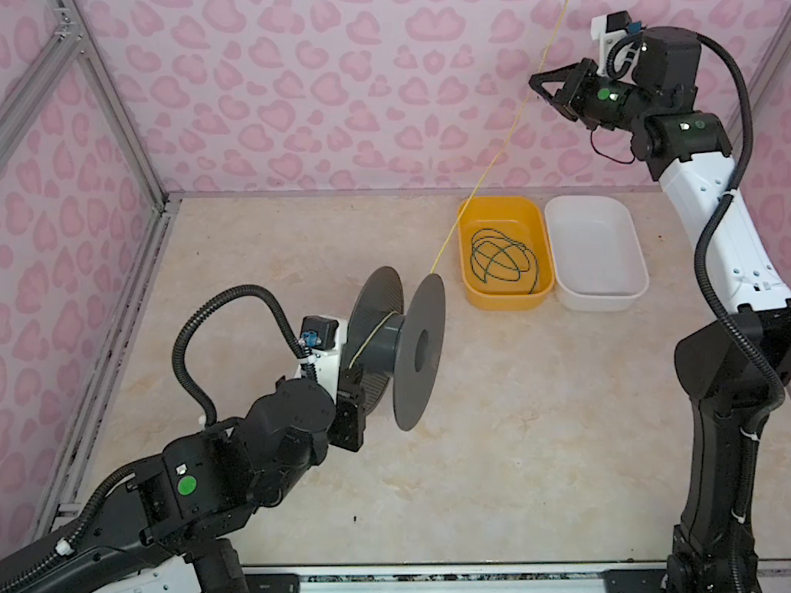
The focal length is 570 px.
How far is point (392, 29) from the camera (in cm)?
99.1
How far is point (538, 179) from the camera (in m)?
1.248
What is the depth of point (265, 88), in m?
1.073
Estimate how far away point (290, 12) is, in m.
0.966
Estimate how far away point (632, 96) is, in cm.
70.5
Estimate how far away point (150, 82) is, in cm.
105.7
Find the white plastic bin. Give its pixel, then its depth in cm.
(592, 236), 118.6 cm
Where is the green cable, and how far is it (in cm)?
(497, 254), 110.8 cm
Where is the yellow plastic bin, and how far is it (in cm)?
(506, 260), 111.8 cm
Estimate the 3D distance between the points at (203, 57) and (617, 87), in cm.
70.9
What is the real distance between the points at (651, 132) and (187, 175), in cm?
94.9
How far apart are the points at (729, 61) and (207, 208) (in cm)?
97.6
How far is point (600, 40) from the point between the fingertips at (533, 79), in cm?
10.6
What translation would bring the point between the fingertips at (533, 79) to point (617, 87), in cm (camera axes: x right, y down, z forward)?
8.2, 4.0, -10.3
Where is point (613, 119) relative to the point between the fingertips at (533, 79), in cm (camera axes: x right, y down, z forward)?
7.8, 7.9, -10.1
